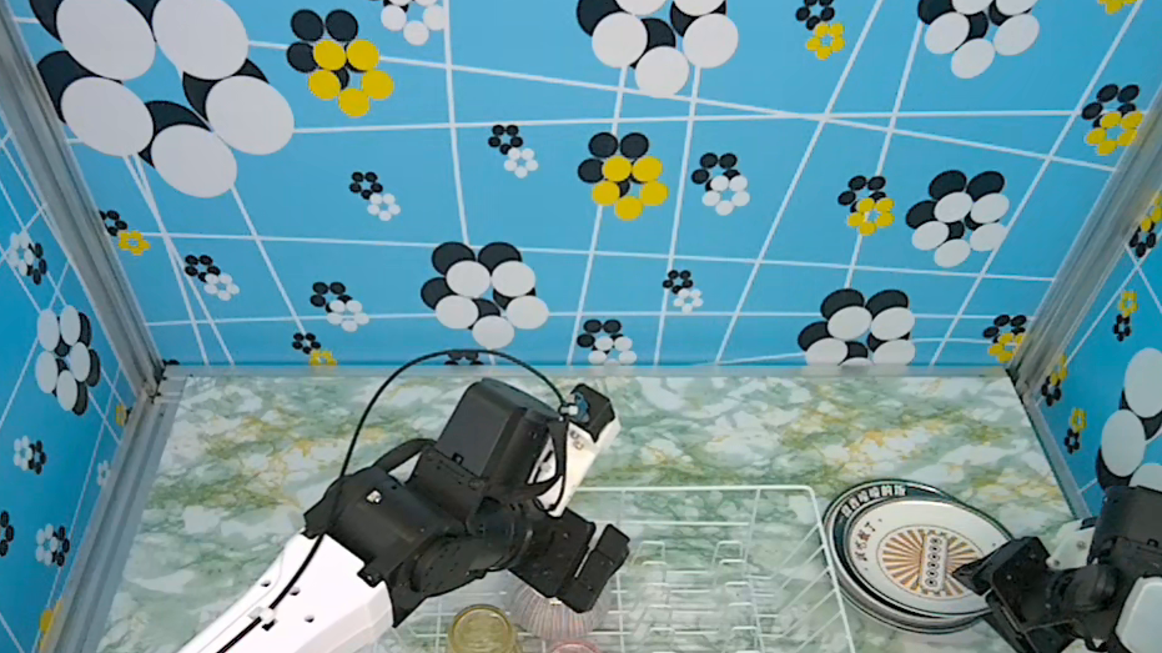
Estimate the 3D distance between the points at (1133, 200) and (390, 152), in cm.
82.7
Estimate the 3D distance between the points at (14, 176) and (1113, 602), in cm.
109.3
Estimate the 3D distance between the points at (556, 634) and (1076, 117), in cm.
78.2
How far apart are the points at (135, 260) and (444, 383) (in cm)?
40.8
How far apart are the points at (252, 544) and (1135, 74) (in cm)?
106.8
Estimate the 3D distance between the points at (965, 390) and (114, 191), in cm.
108.2
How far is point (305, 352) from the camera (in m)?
1.25
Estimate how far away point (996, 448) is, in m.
1.14
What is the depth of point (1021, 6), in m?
0.90
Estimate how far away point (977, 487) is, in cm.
110.4
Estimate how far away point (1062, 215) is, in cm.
106.9
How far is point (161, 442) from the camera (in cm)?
116.6
